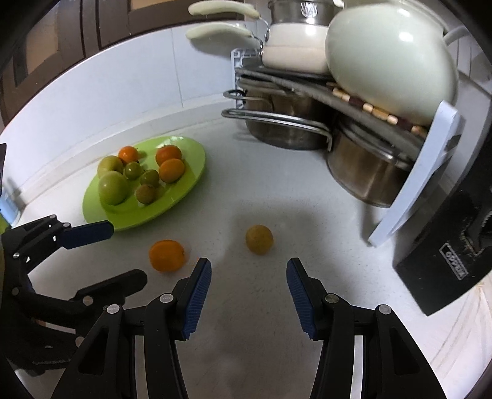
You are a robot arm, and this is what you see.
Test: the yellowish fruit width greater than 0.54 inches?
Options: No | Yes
Yes
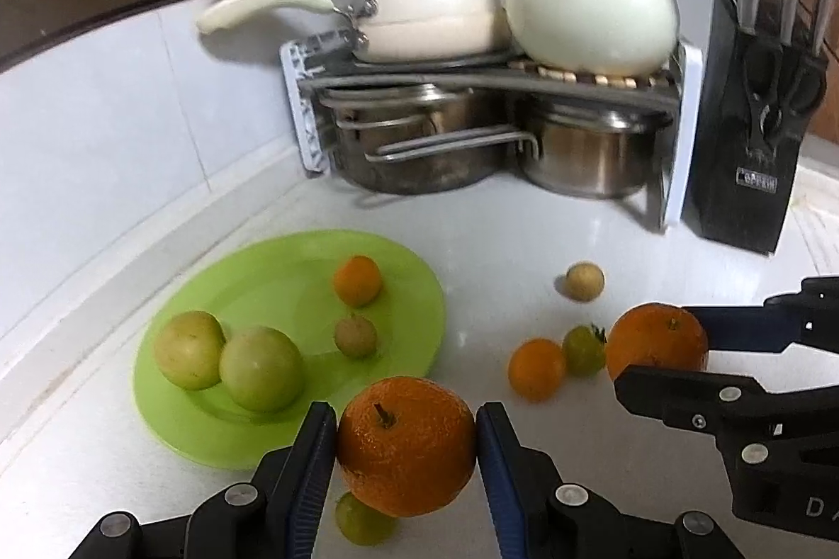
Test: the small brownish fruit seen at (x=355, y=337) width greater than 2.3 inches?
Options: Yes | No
No
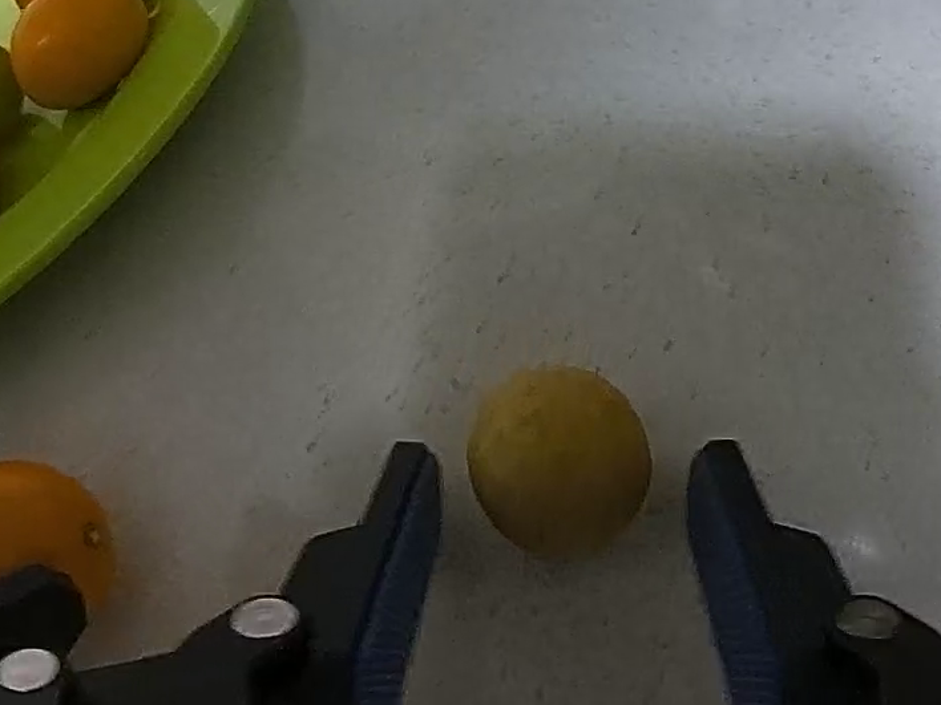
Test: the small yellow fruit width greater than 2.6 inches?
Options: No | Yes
No
